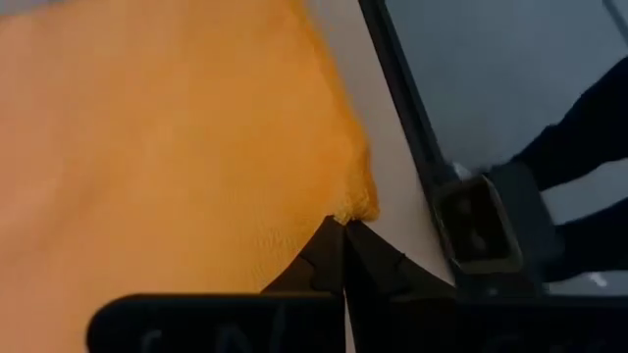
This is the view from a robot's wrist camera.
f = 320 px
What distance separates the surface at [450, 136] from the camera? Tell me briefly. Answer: The surface at [450, 136] has a depth from the camera of 21.9 cm.
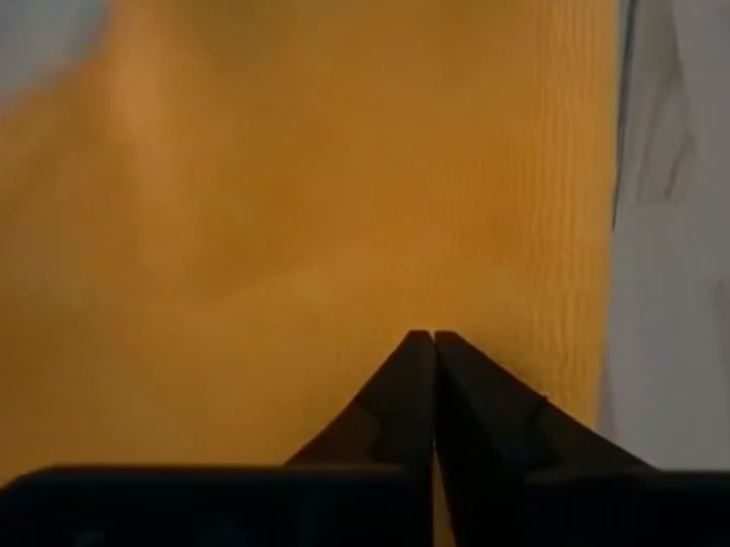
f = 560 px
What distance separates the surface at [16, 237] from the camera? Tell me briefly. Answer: The surface at [16, 237] has a depth from the camera of 22.8 cm.
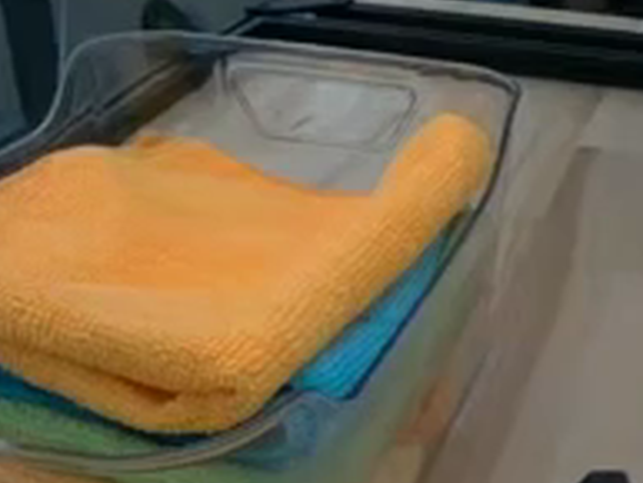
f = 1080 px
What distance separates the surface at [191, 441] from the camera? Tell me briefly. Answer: The surface at [191, 441] has a depth from the camera of 23.7 cm.
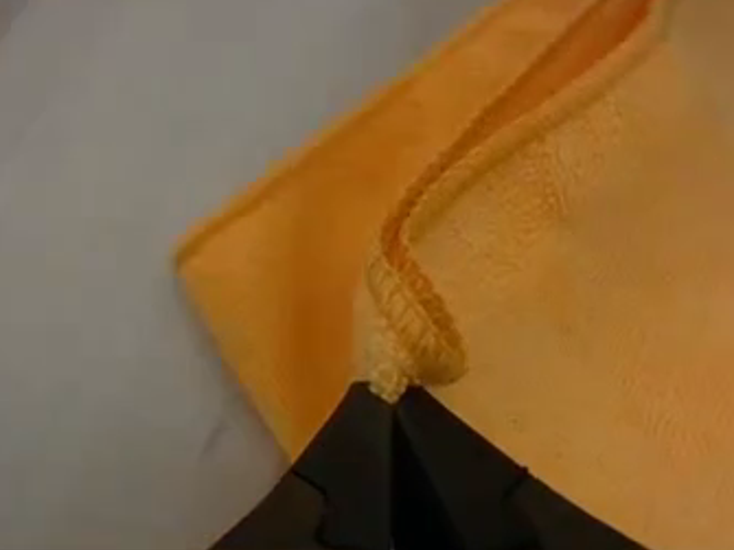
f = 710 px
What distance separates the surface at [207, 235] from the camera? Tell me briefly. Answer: The surface at [207, 235] has a depth from the camera of 16.5 cm.
